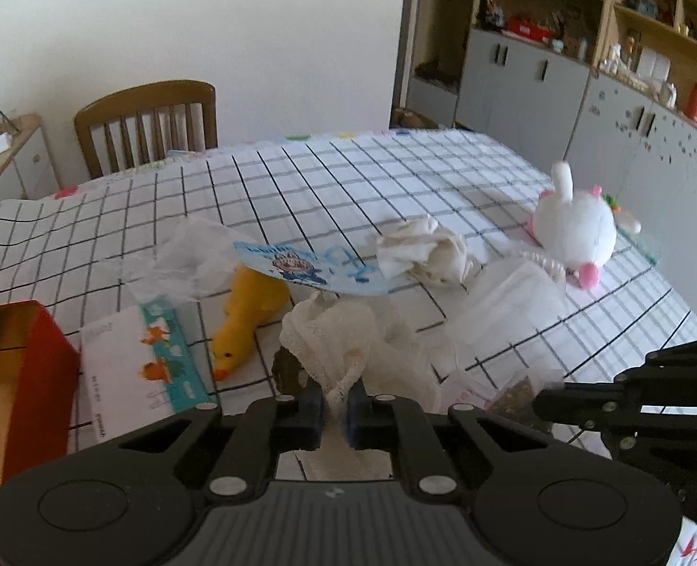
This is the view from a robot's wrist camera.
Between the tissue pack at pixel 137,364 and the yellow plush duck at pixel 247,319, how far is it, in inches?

Around 3.4 in.

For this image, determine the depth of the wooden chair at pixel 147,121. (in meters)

The camera is 0.878 m from the wooden chair at pixel 147,121.

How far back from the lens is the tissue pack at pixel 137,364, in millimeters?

Close to 207 mm.

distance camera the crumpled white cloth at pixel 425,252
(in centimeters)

Approximately 31.5 cm.

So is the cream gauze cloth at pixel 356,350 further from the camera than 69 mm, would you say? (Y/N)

Y.

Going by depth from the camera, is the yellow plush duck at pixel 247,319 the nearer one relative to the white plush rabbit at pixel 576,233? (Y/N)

Y.

